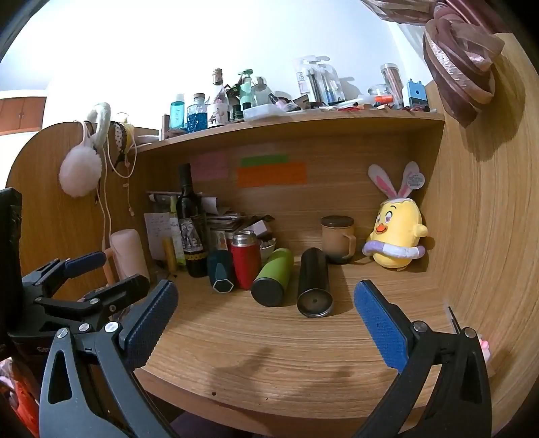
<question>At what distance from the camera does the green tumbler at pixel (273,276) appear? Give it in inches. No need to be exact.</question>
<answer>The camera is 15 in from the green tumbler at pixel (273,276).</answer>
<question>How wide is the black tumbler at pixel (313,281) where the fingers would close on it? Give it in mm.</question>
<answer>It's about 57 mm across.</answer>
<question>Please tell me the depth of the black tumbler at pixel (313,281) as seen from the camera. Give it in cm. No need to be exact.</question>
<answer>35 cm or so.</answer>
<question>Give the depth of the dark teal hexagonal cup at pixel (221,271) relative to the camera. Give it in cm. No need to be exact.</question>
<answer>Close to 44 cm.</answer>
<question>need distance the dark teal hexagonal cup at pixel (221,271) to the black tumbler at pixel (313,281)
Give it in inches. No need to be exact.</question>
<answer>They're about 8 in apart.</answer>
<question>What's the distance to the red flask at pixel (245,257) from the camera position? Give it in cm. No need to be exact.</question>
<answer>Its depth is about 43 cm.</answer>
